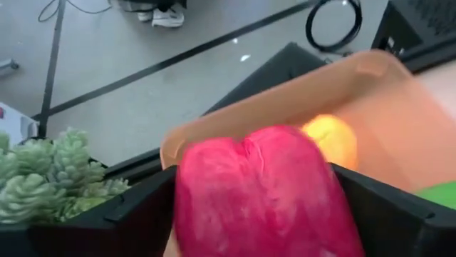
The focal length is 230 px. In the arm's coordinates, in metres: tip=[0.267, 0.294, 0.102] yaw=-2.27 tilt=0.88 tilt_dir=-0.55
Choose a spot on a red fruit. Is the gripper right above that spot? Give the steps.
Red fruit: at (267, 193)
Going straight down, the gripper lands at: (251, 171)
Gap right in the picture ≈ 0.008 m
Gap up in the picture ≈ -0.017 m
Picture right, in the arm's axes = (cos(yaw), sin(yaw)) = (cos(-2.27), sin(-2.27)) = (-0.644, -0.765)
Picture up, in the arm's axes = (-sin(yaw), cos(yaw)) = (0.765, -0.644)
Move = gap right · picture right + gap up · picture up = 0.008 · (-0.644, -0.765) + (-0.017) · (0.765, -0.644) = (-0.018, 0.005) m
Target = tip + move = (0.267, 0.294) + (-0.018, 0.005) = (0.249, 0.299) m
Distance to move = √((-0.018)² + 0.005²) = 0.019 m
Lined up (within 0.02 m)? 0.019 < 0.02, so yes
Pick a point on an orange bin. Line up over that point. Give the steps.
Orange bin: at (399, 100)
Going straight down, the gripper lands at: (251, 171)
Gap right in the picture ≈ 0.109 m
Gap up in the picture ≈ 0.067 m
Picture right, in the arm's axes = (cos(yaw), sin(yaw)) = (cos(-2.27), sin(-2.27)) = (-0.644, -0.765)
Picture up, in the arm's axes = (-sin(yaw), cos(yaw)) = (0.765, -0.644)
Move = gap right · picture right + gap up · picture up = 0.109 · (-0.644, -0.765) + 0.067 · (0.765, -0.644) = (-0.019, -0.127) m
Target = tip + move = (0.267, 0.294) + (-0.019, -0.127) = (0.248, 0.167) m
Distance to move = √((-0.019)² + (-0.127)²) = 0.128 m
Lined up to begin with (within 0.02 m)? 0.128 ≥ 0.02, so no
